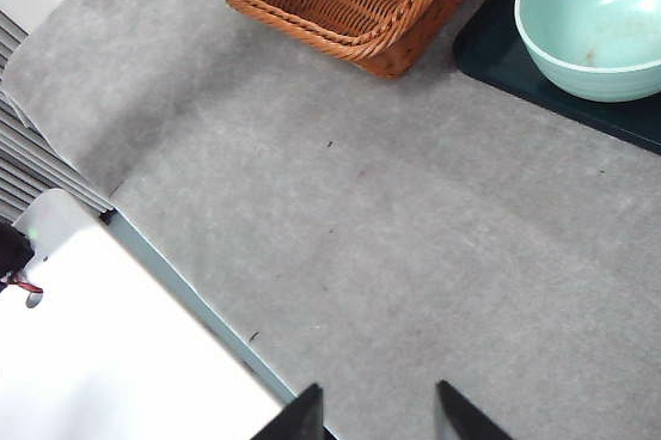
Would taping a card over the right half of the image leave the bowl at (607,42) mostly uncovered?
No
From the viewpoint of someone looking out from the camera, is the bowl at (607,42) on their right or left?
Right
